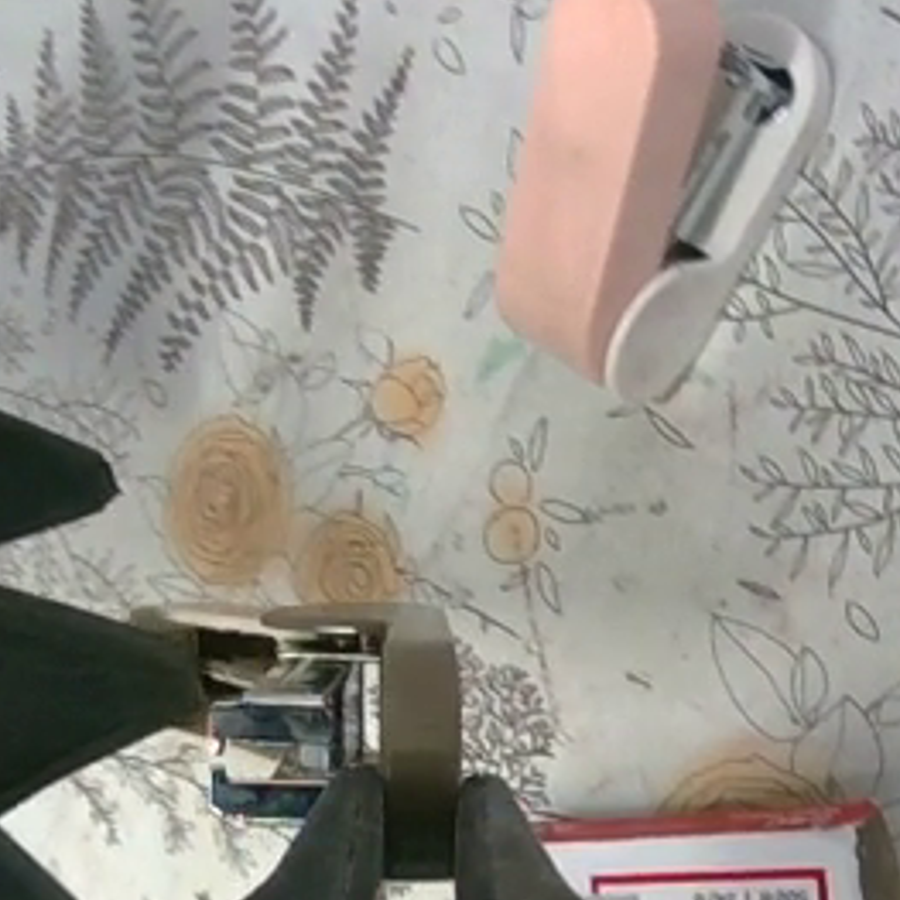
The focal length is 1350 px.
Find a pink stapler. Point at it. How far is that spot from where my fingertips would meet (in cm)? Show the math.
Where the fingertips would meet: at (423, 809), depth ≈ 14.9 cm
Pink stapler: at (672, 128), depth ≈ 19.7 cm
Ahead = object depth - fingertip depth = 19.7 - 14.9 = 4.8 cm
Right of the fingertips ≈ 3.6 cm
Down from the fingertips ≈ -9.4 cm
Total distance = √(ahead² + right² + down²) = √(4.8² + 3.6² + (-9.4)²) = 11.2 cm
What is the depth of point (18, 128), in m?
0.35
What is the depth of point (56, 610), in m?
0.21
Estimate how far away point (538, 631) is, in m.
0.26
